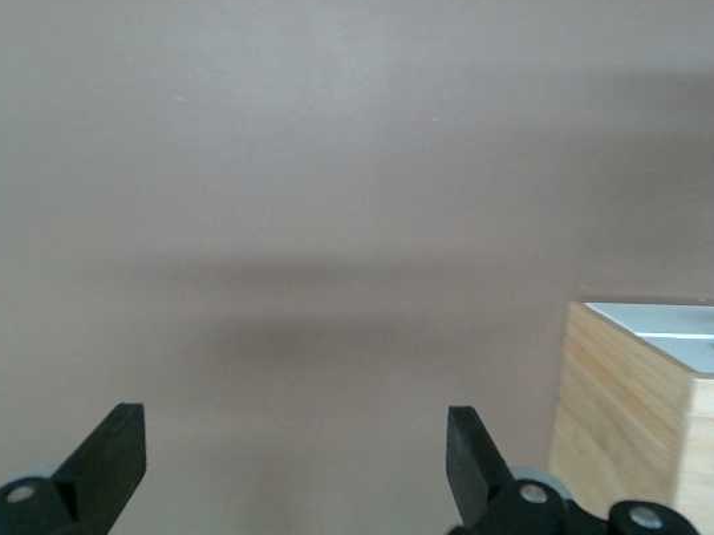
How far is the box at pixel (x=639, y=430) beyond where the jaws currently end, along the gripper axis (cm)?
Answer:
29.3 cm in the pointing direction.
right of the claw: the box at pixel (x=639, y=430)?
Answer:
yes
